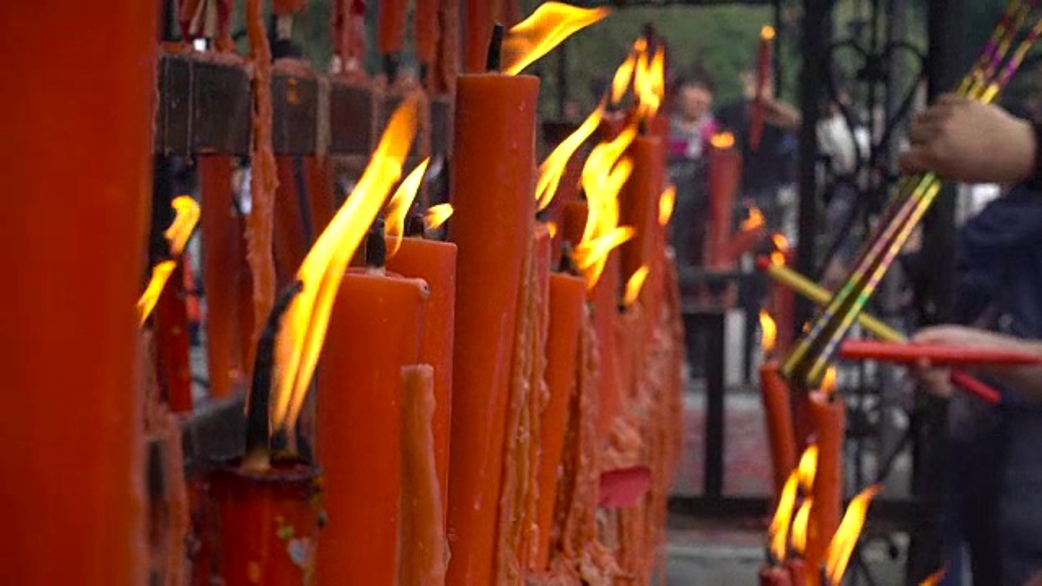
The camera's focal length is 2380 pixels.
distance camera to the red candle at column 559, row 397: 1.88m
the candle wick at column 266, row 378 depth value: 1.23m
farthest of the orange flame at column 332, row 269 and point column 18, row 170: The orange flame at column 332, row 269
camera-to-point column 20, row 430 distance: 1.00m
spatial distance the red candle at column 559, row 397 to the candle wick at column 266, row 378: 0.68m
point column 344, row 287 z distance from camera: 1.34m
